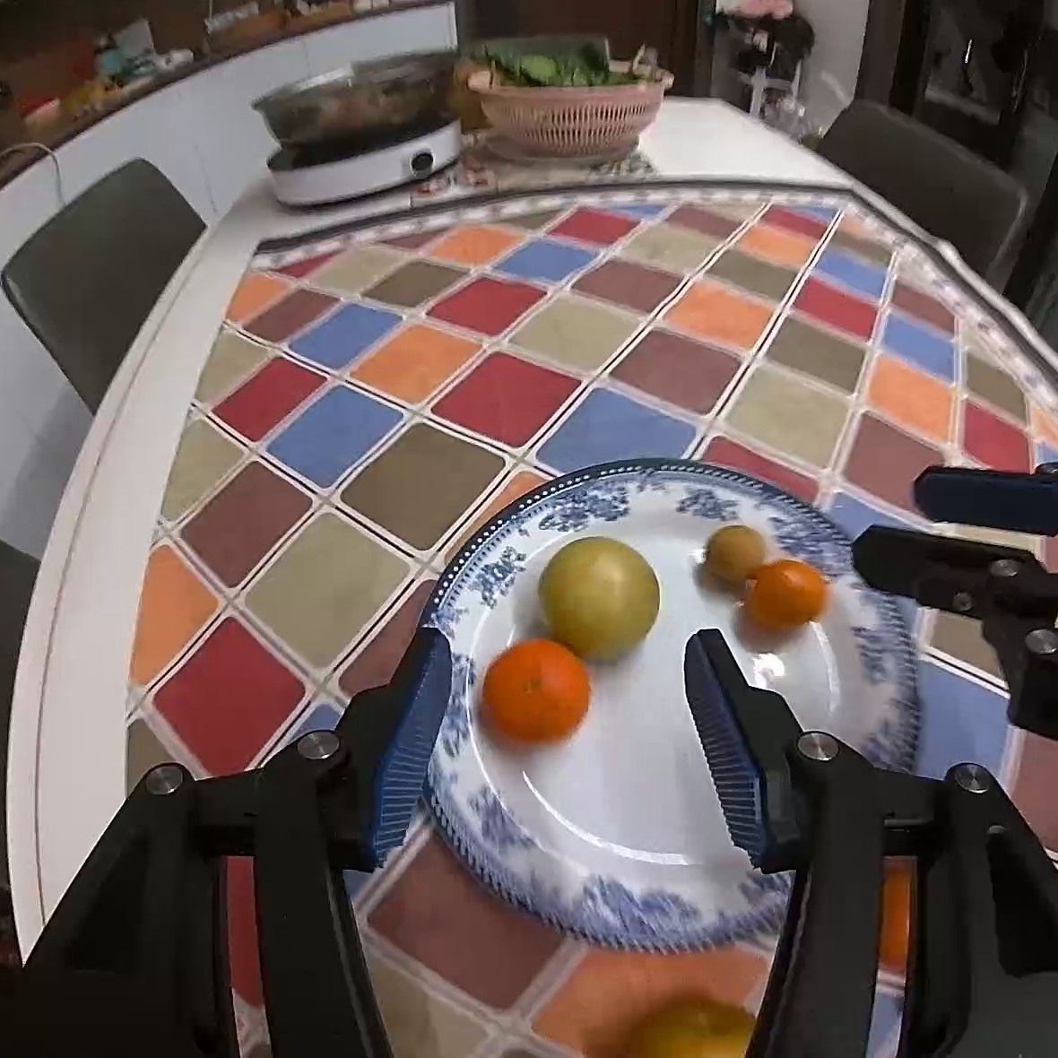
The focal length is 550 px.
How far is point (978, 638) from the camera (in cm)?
21.9
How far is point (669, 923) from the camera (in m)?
0.150
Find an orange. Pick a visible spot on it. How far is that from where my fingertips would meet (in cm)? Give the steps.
Where the fingertips would meet: pixel (566, 646), depth ≈ 13.1 cm
Orange: pixel (536, 683), depth ≈ 18.7 cm
Ahead = object depth - fingertip depth = 18.7 - 13.1 = 5.6 cm
Right of the fingertips ≈ -1.1 cm
Down from the fingertips ≈ 2.9 cm
Total distance = √(ahead² + right² + down²) = √(5.6² + (-1.1)² + 2.9²) = 6.4 cm
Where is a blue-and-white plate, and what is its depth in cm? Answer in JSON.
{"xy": [601, 833], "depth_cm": 17.8}
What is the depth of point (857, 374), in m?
0.335
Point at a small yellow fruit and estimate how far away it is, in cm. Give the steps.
Position in the image: (735, 550)
Edge pixels: (712, 575), (754, 531)
Size in the image = √((754 - 712)² + (575 - 531)²) = 61 px
Actual size ≈ 2.7 cm
Depth = focal length · actual size / size in the image = 550 · 2.7 / 61 = 24.3 cm
